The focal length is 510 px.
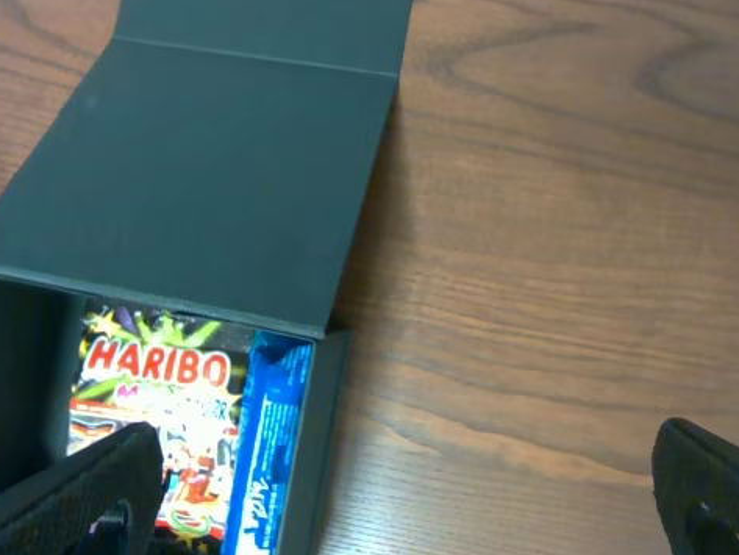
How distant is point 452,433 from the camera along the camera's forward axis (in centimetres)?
31.5

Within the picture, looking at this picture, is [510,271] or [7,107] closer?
[510,271]

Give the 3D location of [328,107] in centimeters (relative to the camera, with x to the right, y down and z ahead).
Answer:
(-2.5, -10.7, 31.8)

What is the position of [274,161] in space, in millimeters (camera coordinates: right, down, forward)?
(-55, -67, 298)

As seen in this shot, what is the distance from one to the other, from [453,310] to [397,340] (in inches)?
1.59

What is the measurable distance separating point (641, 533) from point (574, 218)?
197 millimetres

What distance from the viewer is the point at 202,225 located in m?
0.28

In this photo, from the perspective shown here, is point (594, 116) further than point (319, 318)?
Yes

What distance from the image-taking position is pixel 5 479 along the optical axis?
32.7cm

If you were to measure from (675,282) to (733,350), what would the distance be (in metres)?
0.05

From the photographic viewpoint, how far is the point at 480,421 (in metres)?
0.31

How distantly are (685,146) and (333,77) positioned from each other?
22.7 centimetres

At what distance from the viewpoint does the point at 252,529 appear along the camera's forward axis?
284 mm

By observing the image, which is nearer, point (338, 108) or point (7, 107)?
point (338, 108)

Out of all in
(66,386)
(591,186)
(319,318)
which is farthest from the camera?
(66,386)

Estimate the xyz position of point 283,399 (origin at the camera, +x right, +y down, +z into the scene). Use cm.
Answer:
(-4.8, 6.8, 28.8)

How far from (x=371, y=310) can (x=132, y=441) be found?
0.782ft

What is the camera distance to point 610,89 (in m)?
0.31

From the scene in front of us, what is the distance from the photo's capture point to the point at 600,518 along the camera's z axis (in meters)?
0.30

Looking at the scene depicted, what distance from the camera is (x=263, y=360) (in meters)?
0.30

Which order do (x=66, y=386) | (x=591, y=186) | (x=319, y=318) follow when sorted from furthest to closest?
(x=66, y=386)
(x=591, y=186)
(x=319, y=318)

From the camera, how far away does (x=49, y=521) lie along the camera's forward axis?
0.07 m

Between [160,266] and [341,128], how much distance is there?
5.15 inches
